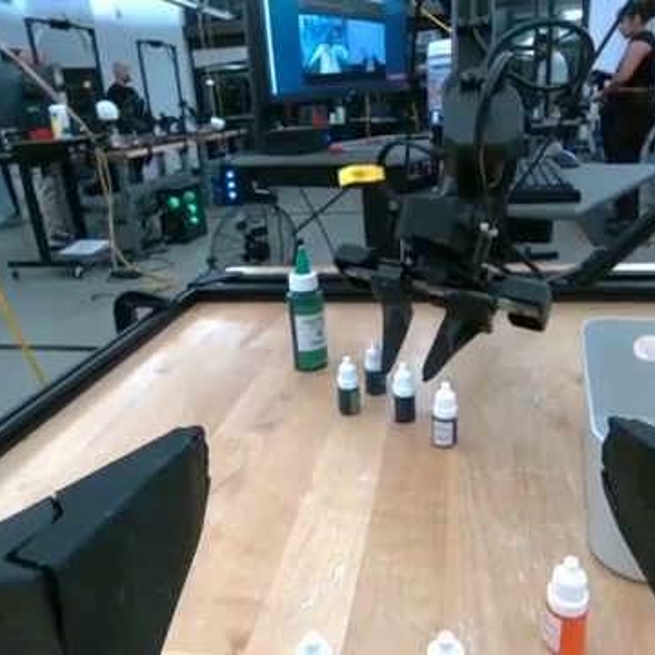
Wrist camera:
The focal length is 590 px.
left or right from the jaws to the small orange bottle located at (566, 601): right
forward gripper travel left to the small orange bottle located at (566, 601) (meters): 0.108
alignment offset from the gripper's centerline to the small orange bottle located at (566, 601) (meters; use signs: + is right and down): [0.087, 0.145]
